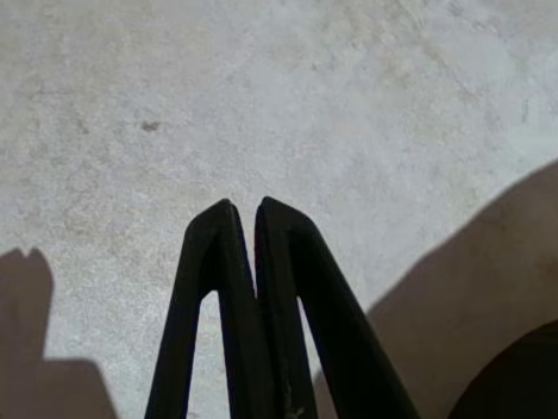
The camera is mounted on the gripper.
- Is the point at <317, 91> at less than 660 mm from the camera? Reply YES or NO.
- YES
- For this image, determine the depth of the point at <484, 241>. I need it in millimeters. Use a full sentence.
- From where the picture was taken, the point at <484, 241> is about 337 mm away.
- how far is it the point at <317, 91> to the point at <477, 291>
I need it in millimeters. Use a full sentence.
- Measured in 3D, the distance from the point at <317, 91> to the point at <477, 291> is 107 mm.
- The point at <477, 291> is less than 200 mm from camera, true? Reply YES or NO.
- NO
